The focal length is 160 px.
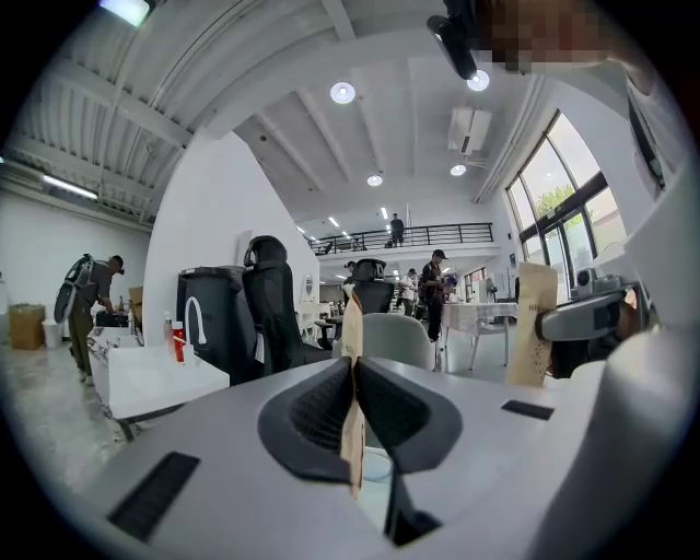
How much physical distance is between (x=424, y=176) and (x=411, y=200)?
1.26 metres

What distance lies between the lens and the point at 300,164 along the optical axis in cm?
536.8

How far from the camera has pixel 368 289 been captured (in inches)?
48.09

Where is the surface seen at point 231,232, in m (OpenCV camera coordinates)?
(-1.783, -0.692, 2.129)

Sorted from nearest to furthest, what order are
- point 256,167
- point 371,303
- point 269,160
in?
point 371,303, point 256,167, point 269,160

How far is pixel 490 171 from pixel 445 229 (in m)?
2.64

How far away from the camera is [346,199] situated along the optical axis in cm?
667.0

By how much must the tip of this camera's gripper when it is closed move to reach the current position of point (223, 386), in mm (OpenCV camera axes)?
(-522, 388, 393)

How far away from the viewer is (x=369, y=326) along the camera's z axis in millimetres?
523

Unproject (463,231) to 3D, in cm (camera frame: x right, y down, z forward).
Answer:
(430.4, -179.4, 545.6)

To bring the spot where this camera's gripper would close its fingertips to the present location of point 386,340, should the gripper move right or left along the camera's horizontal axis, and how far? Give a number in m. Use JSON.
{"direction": "right", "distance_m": 0.111}

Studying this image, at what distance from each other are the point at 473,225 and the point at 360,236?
4629 mm

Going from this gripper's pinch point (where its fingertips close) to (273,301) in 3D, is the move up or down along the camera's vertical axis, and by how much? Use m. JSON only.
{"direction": "down", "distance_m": 0.058}

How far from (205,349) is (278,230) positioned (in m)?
2.87

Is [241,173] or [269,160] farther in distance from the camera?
[269,160]

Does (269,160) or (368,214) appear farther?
(368,214)

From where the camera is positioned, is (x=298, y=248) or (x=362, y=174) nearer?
(x=298, y=248)

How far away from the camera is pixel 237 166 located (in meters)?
2.17

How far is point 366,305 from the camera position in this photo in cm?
123.7

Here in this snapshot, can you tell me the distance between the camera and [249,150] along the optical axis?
2407mm

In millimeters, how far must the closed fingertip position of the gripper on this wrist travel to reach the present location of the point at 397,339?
450

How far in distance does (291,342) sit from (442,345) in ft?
8.40

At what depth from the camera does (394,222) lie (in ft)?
21.76

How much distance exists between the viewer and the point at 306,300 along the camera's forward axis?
3968 millimetres

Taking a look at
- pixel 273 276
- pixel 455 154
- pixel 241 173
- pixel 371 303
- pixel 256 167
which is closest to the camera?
pixel 273 276

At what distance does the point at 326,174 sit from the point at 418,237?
4603mm

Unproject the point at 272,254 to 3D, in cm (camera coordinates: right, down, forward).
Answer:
(-39.5, -12.3, 79.7)
